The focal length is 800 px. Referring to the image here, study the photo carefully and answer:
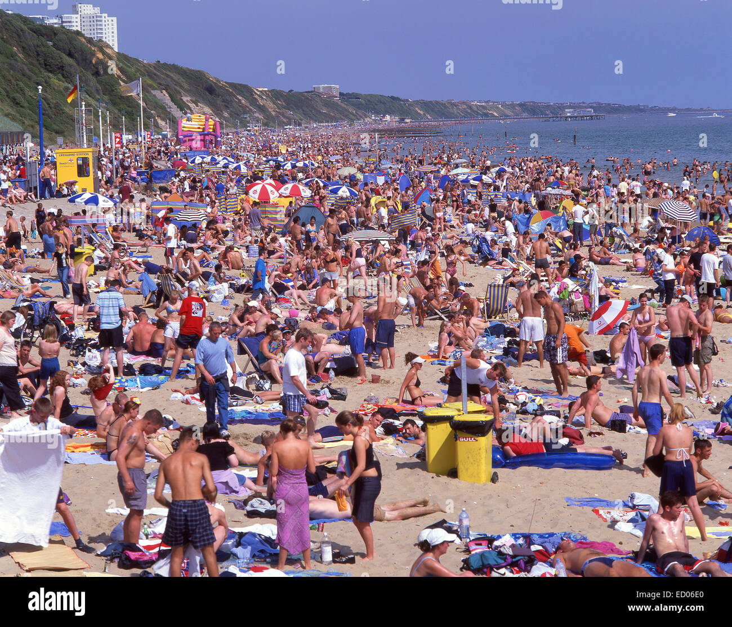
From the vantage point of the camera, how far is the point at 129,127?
208 feet

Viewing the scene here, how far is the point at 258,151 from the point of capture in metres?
57.2

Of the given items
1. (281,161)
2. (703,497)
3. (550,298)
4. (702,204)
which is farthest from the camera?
(281,161)

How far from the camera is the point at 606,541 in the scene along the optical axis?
574cm

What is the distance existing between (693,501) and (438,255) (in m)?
10.3

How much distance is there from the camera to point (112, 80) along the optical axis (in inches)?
2702

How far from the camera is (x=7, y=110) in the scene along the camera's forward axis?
46.0 metres

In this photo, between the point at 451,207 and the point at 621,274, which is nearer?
the point at 621,274

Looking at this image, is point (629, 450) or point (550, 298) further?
point (550, 298)

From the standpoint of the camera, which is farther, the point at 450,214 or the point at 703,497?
the point at 450,214

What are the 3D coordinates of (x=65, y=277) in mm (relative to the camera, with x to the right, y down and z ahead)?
(-5087, -615, 13594)

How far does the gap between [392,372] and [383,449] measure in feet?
8.79

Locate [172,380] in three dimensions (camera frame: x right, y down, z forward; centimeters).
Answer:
(-233, 81, 967)

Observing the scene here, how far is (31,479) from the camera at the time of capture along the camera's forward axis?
209 inches

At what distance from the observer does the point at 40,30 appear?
61031mm

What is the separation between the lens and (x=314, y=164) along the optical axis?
40.7 metres

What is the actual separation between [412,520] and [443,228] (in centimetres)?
1679

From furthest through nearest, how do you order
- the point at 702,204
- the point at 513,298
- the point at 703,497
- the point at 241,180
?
the point at 241,180, the point at 702,204, the point at 513,298, the point at 703,497

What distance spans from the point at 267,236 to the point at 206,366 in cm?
1131

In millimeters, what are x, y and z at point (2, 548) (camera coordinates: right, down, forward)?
(-2390, 1546, 5277)

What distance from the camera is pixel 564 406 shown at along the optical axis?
9.05 m

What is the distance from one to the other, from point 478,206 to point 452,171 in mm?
5770

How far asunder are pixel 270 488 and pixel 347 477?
85cm
